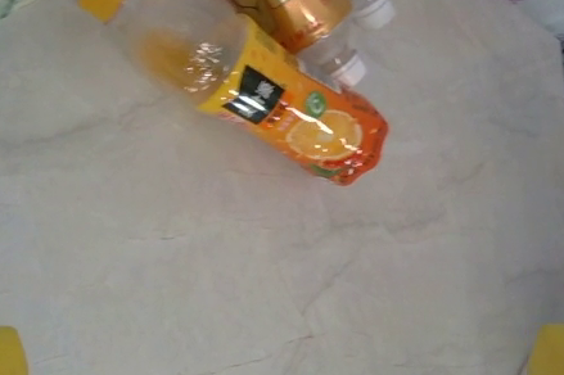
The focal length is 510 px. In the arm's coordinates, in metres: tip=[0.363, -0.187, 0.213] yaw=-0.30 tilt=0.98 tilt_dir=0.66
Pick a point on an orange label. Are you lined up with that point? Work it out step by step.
Orange label: pixel (326, 127)
Spot straight below the gripper: (9, 330)
Gap right in the picture ≈ 0.150 m
Gap up in the picture ≈ 0.117 m
Picture right, in the arm's axes = (cos(yaw), sin(yaw)) = (cos(-0.30), sin(-0.30)) = (0.955, -0.296)
Picture up, in the arm's axes = (-sin(yaw), cos(yaw)) = (0.296, 0.955)
Move = gap right * picture right + gap up * picture up = 0.150 * (0.955, -0.296) + 0.117 * (0.296, 0.955) = (0.178, 0.067) m
New position = tip + move = (0.363, -0.187) + (0.178, 0.067) = (0.541, -0.120) m
Distance to move = sqrt(0.178^2 + 0.067^2) = 0.190 m
Lined up (within 0.02 m)? 0.190 >= 0.02, so no
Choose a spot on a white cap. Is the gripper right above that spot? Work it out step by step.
White cap: pixel (380, 12)
Spot straight below the gripper: (9, 330)
Gap right in the picture ≈ 0.237 m
Gap up in the picture ≈ 0.242 m
Picture right, in the arm's axes = (cos(yaw), sin(yaw)) = (cos(-0.30), sin(-0.30)) = (0.955, -0.296)
Picture up, in the arm's axes = (-sin(yaw), cos(yaw)) = (0.296, 0.955)
Move = gap right * picture right + gap up * picture up = 0.237 * (0.955, -0.296) + 0.242 * (0.296, 0.955) = (0.298, 0.161) m
New position = tip + move = (0.363, -0.187) + (0.298, 0.161) = (0.661, -0.026) m
Distance to move = sqrt(0.298^2 + 0.161^2) = 0.339 m
Lined up (within 0.02 m)? 0.339 >= 0.02, so no
